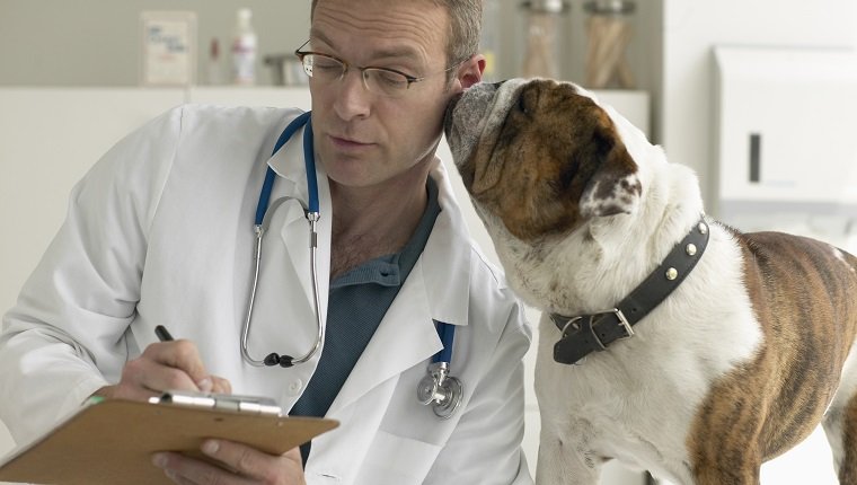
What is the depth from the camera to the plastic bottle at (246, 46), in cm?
285.5
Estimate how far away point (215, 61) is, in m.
2.961
